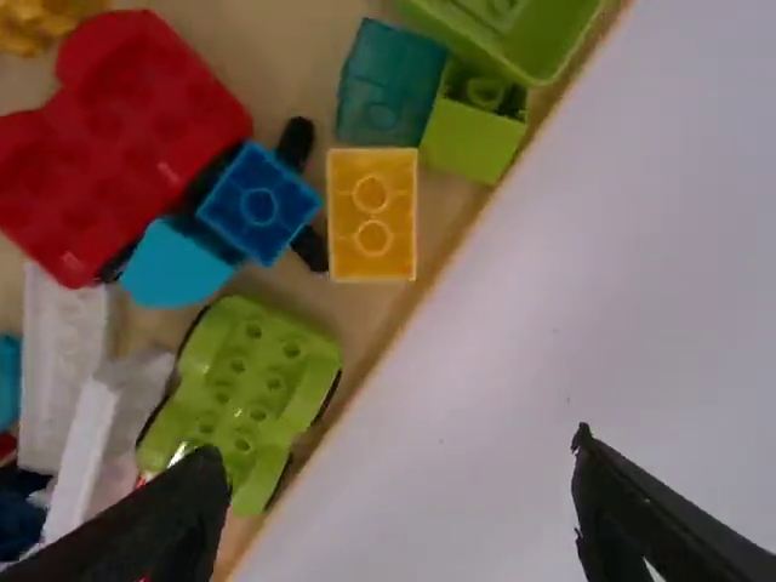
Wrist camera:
[request] Suppose a light puff of air blows the teal brick seen at (388, 86) slightly toward the camera's right. Do the teal brick seen at (388, 86) and the blue brick seen at (260, 204) end up further apart or closer together?
[reply] Further apart.
[request] To move the blue brick seen at (260, 204) away from the middle of the image, do I slide it left or right?
[reply] Left.
[request] Scanning this photo from top to bottom, which of the teal brick seen at (388, 86) or the blue brick seen at (260, 204) do you reach last?
[reply] The blue brick.
